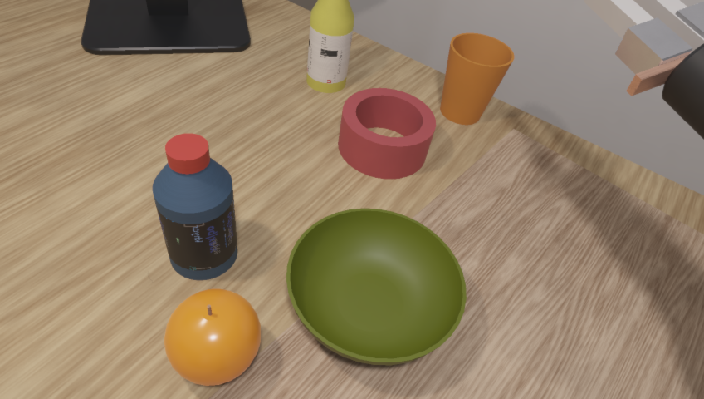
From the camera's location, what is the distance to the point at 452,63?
57.5 cm

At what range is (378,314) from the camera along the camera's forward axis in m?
0.413

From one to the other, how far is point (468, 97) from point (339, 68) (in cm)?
16.6

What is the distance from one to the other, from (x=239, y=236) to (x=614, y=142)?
0.638 meters

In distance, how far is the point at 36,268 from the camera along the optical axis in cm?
40.8

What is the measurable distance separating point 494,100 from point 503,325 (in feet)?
1.168

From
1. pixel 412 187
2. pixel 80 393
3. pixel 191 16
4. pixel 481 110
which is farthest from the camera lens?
pixel 191 16

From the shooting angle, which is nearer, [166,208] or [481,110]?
[166,208]

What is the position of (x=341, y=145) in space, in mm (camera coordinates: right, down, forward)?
(-12, -61, 547)

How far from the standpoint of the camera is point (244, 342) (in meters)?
0.333

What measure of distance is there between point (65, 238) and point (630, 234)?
22.38 inches

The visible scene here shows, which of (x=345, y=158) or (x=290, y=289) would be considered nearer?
(x=290, y=289)

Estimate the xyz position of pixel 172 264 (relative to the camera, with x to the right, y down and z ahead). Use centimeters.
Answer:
(-15.7, 5.7, 42.1)

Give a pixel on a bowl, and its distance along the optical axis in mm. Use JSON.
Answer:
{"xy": [375, 286], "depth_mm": 433}

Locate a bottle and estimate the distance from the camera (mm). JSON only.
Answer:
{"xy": [196, 209], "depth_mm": 356}

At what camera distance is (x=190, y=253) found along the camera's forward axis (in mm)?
391

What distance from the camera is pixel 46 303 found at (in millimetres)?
387

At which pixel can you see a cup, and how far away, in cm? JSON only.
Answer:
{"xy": [472, 77], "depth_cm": 56.5}

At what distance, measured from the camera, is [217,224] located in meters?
0.378

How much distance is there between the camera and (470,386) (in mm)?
384
